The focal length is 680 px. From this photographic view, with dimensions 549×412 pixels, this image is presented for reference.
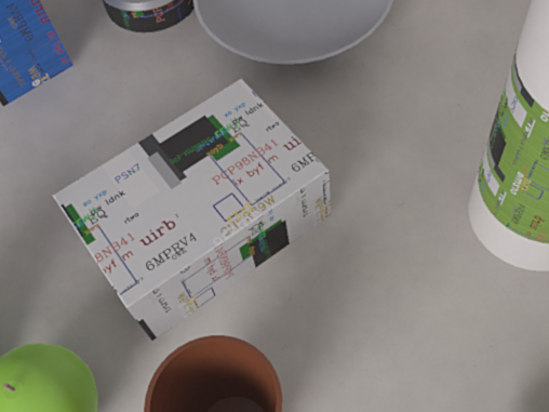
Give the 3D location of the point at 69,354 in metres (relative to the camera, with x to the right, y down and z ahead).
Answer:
(-0.122, 0.088, 0.404)

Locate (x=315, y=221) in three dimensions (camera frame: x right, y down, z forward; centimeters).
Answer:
(2.8, 1.1, 47.4)

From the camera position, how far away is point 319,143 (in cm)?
51.6

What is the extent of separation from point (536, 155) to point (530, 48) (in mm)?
62

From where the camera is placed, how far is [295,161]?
0.44 metres

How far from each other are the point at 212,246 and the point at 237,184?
45 mm

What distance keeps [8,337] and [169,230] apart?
143 millimetres

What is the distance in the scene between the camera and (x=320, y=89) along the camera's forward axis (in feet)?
1.78

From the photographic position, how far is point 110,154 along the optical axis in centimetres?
52.9

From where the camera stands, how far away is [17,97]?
0.56 meters

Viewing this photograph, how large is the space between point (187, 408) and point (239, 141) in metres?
0.17

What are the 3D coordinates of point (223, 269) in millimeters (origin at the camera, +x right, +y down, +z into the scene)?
(-33, 41, 439)

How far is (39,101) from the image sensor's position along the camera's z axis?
1.845 ft

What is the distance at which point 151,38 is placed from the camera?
586 millimetres

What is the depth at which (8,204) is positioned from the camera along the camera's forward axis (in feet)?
1.69

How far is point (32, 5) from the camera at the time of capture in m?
0.51
